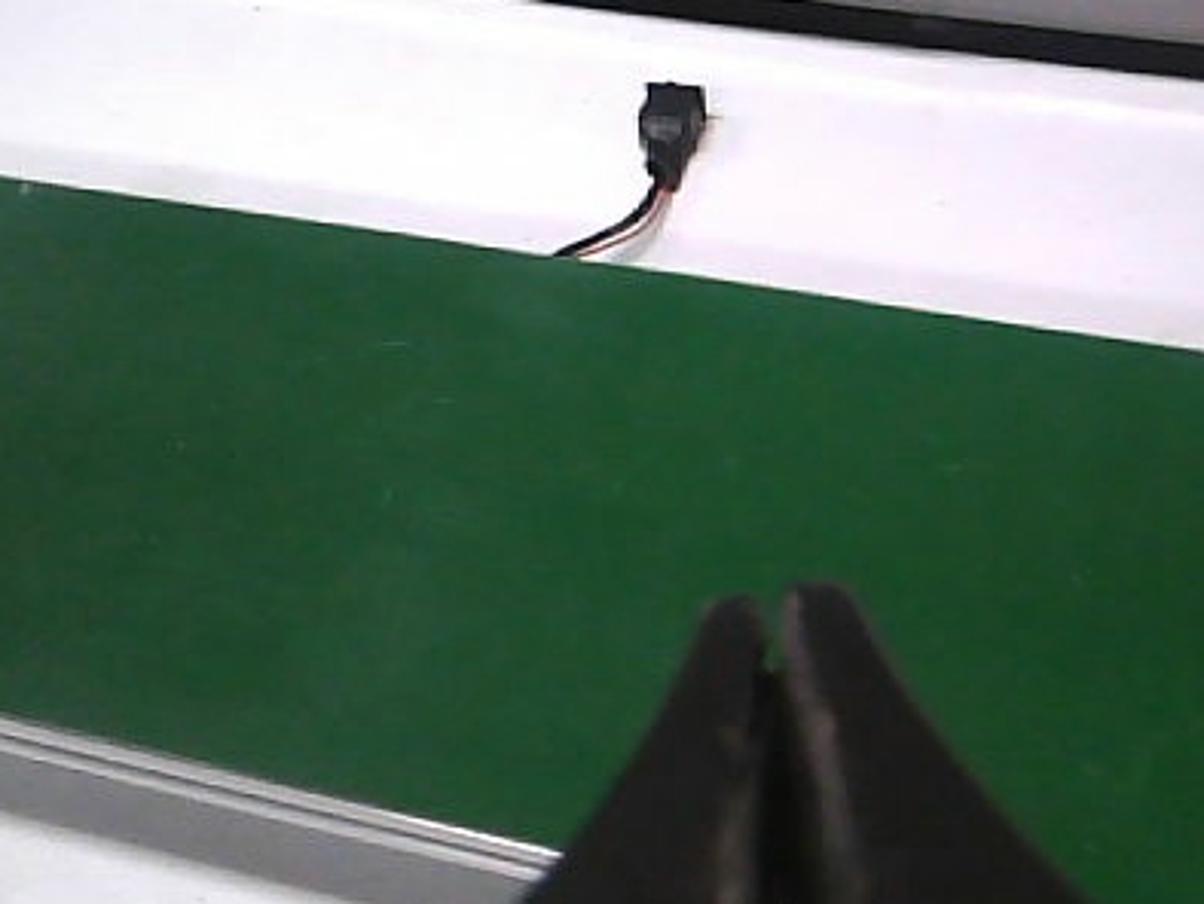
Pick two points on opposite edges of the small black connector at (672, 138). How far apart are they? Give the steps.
Real span ≈ 3.7 cm
Endpoints: (672, 83), (672, 190)
Span in the image = 190 − 83 = 107 px
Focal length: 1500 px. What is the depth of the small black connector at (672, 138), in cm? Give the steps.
Depth = focal length × real span / span in the image = 1500 × 3.7 / 107 = 51.9 cm
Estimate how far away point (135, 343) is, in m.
0.389
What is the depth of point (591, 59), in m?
0.552
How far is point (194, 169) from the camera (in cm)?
53.2
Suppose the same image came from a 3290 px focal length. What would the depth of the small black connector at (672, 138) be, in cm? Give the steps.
Depth = focal length × real span / span in the image = 3290 × 3.7 / 107 = 113.8 cm
